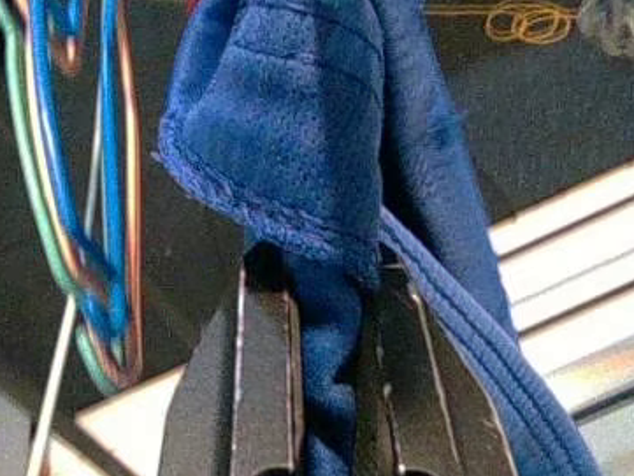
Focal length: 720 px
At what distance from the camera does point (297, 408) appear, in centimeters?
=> From the viewpoint of this photo, point (297, 408) is 7.4 cm away.
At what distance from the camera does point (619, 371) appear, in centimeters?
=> From the viewpoint of this photo, point (619, 371) is 86.3 cm away.
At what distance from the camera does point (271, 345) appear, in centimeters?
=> From the viewpoint of this photo, point (271, 345) is 7.9 cm away.
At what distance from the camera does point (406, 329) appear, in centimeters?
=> From the viewpoint of this photo, point (406, 329) is 8.2 cm away.
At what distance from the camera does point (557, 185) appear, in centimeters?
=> From the viewpoint of this photo, point (557, 185) is 104.6 cm away.
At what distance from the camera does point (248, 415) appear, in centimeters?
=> From the viewpoint of this photo, point (248, 415) is 7.3 cm away.
